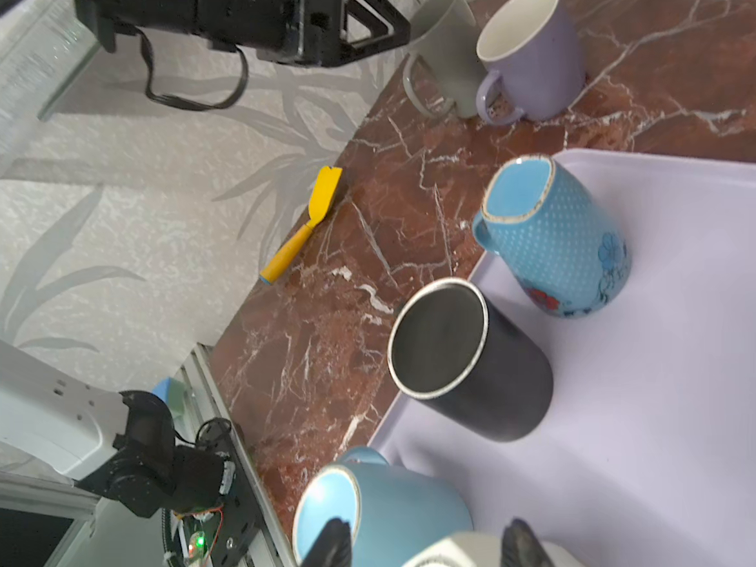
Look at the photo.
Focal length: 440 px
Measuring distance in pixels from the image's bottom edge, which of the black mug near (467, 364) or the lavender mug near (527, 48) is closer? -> The black mug.
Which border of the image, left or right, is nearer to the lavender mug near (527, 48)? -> Right.
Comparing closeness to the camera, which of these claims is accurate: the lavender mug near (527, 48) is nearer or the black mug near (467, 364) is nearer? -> The black mug is nearer.
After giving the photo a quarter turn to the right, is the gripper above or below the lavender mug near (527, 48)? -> Above.
